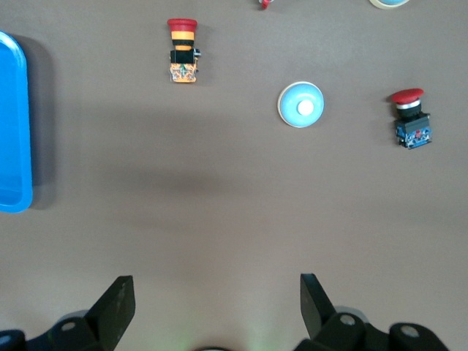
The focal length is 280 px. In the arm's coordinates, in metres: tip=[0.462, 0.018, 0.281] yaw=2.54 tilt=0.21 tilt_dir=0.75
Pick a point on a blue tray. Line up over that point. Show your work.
Blue tray: pixel (15, 140)
Spot straight below the gripper: (234, 157)
Error right in the picture ≈ -0.337 m
Error up in the picture ≈ 0.028 m
Picture right, in the arm's axes = (cos(yaw), sin(yaw)) = (cos(2.54), sin(2.54)) = (-0.824, 0.566)
Picture up, in the arm's axes = (-sin(yaw), cos(yaw)) = (-0.566, -0.824)
Move = error right * picture right + error up * picture up = -0.337 * (-0.824, 0.566) + 0.028 * (-0.566, -0.824) = (0.262, -0.214) m
New position = tip + move = (0.462, 0.018) + (0.262, -0.214) = (0.724, -0.196) m
Distance to move = sqrt(0.262^2 + (-0.214)^2) = 0.338 m
Lined up already (within 0.02 m)? 0.338 >= 0.02, so no
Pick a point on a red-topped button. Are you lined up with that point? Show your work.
Red-topped button: pixel (405, 96)
Spot straight below the gripper: (234, 157)
Error right in the picture ≈ 0.230 m
Error up in the picture ≈ 0.090 m
Picture right, in the arm's axes = (cos(yaw), sin(yaw)) = (cos(2.54), sin(2.54)) = (-0.824, 0.566)
Picture up, in the arm's axes = (-sin(yaw), cos(yaw)) = (-0.566, -0.824)
Move = error right * picture right + error up * picture up = 0.230 * (-0.824, 0.566) + 0.090 * (-0.566, -0.824) = (-0.240, 0.056) m
New position = tip + move = (0.462, 0.018) + (-0.240, 0.056) = (0.222, 0.074) m
Distance to move = sqrt((-0.240)^2 + 0.056^2) = 0.246 m
Lined up (within 0.02 m)? 0.246 >= 0.02, so no
